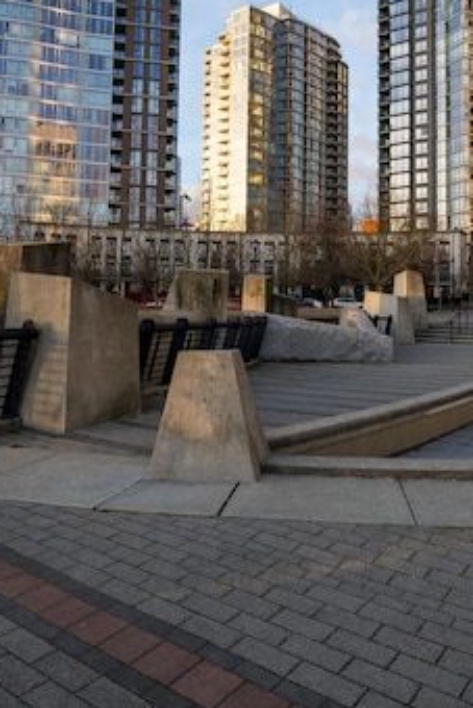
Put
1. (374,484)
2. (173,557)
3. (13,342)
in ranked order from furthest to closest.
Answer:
(13,342) → (374,484) → (173,557)

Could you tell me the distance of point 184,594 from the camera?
375 centimetres

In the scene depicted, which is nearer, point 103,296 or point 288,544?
point 288,544

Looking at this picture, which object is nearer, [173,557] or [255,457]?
[173,557]

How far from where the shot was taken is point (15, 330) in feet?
24.3

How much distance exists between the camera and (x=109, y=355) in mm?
8045

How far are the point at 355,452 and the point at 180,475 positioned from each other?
8.99 feet

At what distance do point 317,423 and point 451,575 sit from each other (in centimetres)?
316

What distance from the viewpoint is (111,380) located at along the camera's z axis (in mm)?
8139

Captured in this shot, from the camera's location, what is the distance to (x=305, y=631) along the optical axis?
3.35 meters

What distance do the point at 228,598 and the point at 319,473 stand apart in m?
2.48

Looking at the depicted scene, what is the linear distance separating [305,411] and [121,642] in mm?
6492

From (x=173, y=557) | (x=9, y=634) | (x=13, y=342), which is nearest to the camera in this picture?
(x=9, y=634)

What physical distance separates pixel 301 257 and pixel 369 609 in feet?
225

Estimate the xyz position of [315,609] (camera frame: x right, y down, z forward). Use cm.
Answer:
(44, 140, 358)

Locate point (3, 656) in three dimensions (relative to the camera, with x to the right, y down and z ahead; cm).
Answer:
(-112, 143, 314)

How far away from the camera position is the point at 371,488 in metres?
5.62

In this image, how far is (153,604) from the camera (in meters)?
3.64

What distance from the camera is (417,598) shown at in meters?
3.72

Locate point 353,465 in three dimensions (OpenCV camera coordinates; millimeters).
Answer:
(1139, 1052, 6039)

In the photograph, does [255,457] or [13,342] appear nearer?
[255,457]

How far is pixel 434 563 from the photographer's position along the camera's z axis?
4197 mm

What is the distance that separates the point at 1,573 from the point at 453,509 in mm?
3446
